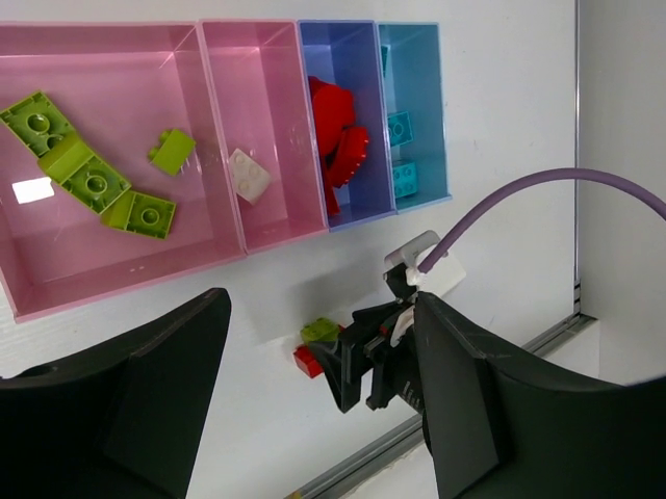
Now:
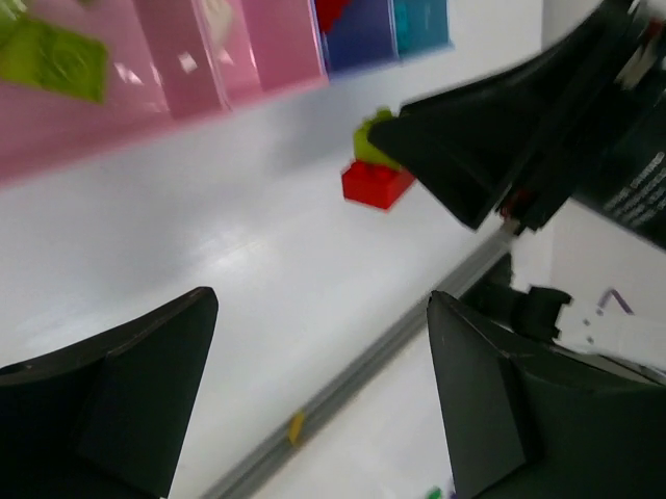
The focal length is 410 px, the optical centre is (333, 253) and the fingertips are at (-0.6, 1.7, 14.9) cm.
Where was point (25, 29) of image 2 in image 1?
[126, 196]
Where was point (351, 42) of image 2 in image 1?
[359, 195]
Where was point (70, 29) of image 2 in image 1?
[153, 194]
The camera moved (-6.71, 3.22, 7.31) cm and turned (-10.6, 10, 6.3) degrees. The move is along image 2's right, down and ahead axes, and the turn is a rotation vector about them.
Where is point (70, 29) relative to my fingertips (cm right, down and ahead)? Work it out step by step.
In image 1: (153, 194)
Lens distortion: small
With the camera's turn undone = (153, 194) rotated by (10.6, -10, -6.3) degrees = (38, 131)
Disparity in y = 131 - 29 = 102 px
Pixels from centre = 131 - 253 = -122 px
Depth = (focal length * move down - pixels from centre * move ahead) / disparity = (410 * 3.22 - (-122) * 7.31) / 102 = (1320.2 - (-891.82)) / 102 = 2212.02 / 102 = 21.7 cm
Right of the camera: about -14.1 cm
Down from the camera: about -12.0 cm
Offset = (right, down, depth) - fingertips = (-14.1, -12.0, 21.7) - (-0.6, 1.7, 14.9) = (-13.5, -13.7, 6.8) cm
Would closing now pinch that exact spot? no
